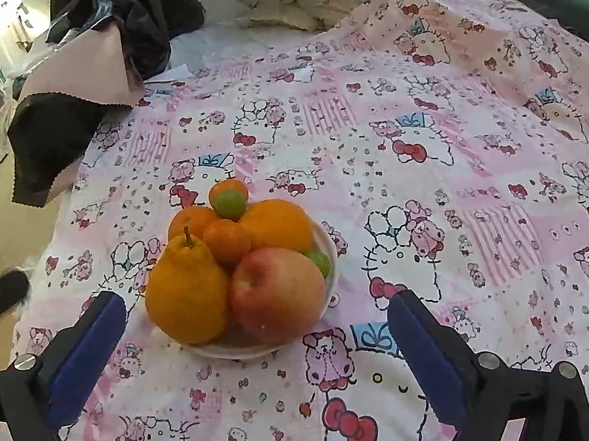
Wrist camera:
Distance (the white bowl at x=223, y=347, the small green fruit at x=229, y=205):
14.4 centimetres
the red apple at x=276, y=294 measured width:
7.7 centimetres
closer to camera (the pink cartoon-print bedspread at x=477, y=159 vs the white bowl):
the white bowl
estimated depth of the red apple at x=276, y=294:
23.2 centimetres
